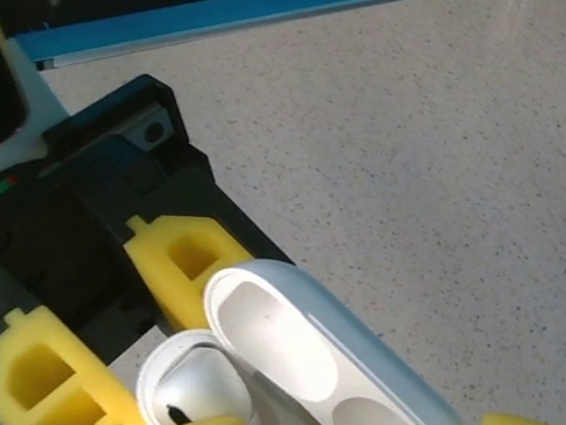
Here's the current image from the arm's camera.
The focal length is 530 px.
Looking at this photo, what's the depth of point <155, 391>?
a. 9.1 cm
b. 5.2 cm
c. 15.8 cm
a
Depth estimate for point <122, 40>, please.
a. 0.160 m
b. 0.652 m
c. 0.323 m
b
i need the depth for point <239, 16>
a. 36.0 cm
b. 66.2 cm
b
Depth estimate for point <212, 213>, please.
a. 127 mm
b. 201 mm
a
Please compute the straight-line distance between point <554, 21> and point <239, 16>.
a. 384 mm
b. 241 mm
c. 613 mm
a
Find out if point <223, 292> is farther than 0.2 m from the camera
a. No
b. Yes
a
